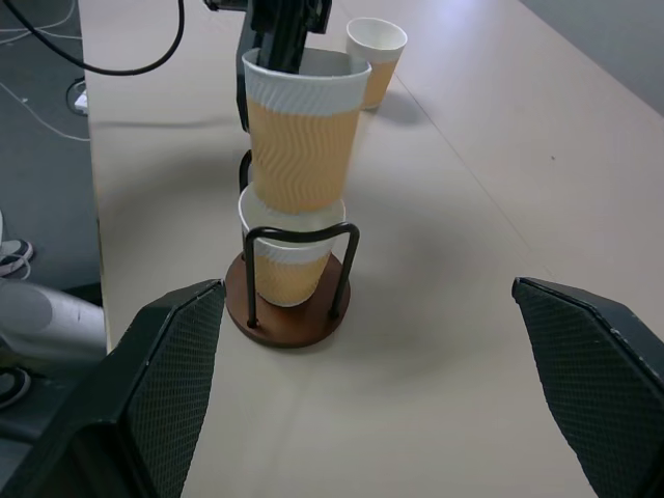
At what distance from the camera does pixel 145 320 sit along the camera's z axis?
2.91 inches

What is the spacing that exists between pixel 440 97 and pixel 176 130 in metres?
0.335

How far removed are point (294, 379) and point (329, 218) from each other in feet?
0.414

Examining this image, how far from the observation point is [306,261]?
26.0 centimetres

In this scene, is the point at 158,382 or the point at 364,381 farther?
the point at 364,381

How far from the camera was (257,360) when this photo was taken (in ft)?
0.992

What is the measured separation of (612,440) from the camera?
6.7 cm

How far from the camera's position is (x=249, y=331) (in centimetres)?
30.5

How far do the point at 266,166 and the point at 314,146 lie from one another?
32 millimetres

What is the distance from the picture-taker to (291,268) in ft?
0.861

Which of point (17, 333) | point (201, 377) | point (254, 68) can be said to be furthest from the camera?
point (17, 333)

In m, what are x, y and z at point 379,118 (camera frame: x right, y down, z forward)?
(0.063, -0.157, 0.495)

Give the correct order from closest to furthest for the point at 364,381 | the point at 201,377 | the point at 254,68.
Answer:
the point at 201,377
the point at 254,68
the point at 364,381

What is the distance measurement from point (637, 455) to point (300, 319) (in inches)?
10.42

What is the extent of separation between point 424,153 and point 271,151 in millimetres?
298

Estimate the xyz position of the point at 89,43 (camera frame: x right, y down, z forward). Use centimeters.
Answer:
(-29.4, -25.6, 50.3)

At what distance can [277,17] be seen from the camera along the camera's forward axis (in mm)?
212

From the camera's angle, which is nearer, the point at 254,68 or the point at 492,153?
the point at 254,68

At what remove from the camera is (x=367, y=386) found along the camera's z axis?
30.1 centimetres

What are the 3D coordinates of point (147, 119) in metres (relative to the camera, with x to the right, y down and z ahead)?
(-0.193, -0.139, 0.439)

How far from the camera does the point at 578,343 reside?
0.252ft

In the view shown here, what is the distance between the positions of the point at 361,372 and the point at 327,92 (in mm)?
206

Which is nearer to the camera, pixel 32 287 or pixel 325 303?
pixel 325 303
